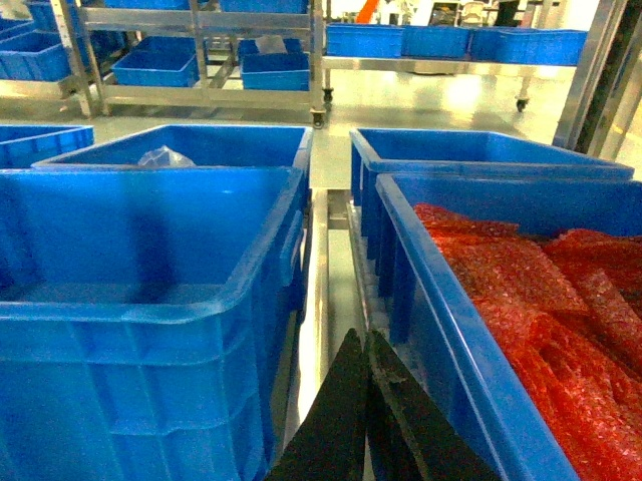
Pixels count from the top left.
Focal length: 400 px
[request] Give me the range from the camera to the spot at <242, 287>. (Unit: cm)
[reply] Approx. 21.6 centimetres.
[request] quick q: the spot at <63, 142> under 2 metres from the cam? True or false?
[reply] True.
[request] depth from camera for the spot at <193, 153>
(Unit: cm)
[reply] Approx. 95.0 centimetres.
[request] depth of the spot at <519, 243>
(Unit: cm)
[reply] Approx. 46.4 centimetres.
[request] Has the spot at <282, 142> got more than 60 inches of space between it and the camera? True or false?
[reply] False.
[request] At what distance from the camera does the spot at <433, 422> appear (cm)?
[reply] Approx. 7.1 centimetres.
